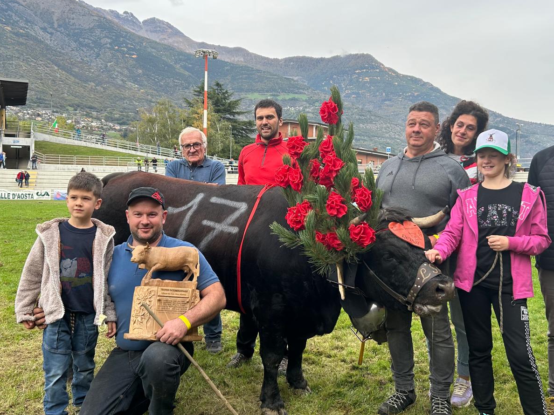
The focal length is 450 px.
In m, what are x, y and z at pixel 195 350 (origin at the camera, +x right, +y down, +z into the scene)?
(-0.95, 1.69, 5.40)

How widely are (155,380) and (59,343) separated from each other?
814 mm

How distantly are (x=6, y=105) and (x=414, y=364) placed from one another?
169 ft

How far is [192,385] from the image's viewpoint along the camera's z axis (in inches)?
172

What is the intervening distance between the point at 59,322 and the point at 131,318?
581mm

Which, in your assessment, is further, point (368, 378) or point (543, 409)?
point (368, 378)

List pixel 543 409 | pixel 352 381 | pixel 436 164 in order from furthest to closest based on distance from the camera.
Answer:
pixel 352 381 > pixel 436 164 > pixel 543 409

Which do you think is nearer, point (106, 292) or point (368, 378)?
point (106, 292)

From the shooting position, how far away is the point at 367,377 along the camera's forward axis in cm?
455

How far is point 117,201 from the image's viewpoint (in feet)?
15.8

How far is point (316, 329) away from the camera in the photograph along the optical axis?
13.0ft

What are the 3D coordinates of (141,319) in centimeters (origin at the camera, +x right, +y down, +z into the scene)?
(-96, 80, 330)

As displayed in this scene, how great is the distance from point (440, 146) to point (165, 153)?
174 feet

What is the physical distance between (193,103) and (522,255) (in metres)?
68.8

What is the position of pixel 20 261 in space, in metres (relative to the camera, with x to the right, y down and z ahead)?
(-5.31, 1.13, 9.82)

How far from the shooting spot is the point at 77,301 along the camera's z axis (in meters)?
3.50

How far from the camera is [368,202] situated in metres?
3.38

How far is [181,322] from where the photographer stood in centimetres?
327

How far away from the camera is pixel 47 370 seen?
3455 mm

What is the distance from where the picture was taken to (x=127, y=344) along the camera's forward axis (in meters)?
3.51

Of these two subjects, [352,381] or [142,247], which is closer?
[142,247]

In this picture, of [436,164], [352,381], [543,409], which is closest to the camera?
[543,409]

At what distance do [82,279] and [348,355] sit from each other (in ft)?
9.90
